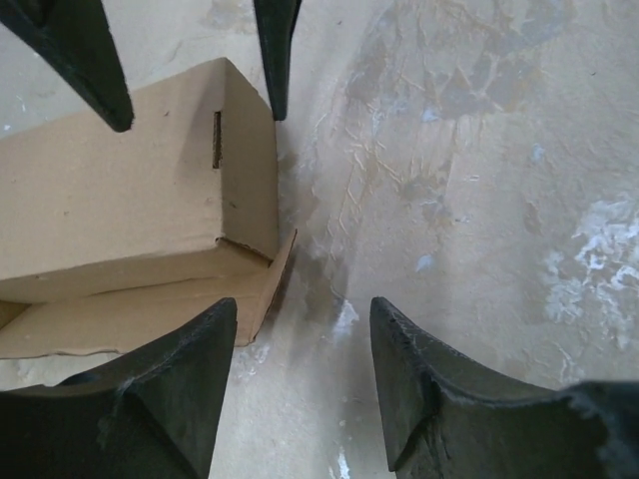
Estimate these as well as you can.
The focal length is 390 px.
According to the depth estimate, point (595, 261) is 16 centimetres from the camera.
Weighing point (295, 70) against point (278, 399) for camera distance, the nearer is point (278, 399).
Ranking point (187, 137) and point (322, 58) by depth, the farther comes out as point (322, 58).
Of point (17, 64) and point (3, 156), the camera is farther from point (17, 64).
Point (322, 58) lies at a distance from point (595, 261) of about 18 centimetres.
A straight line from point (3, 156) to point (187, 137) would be 13 centimetres long.
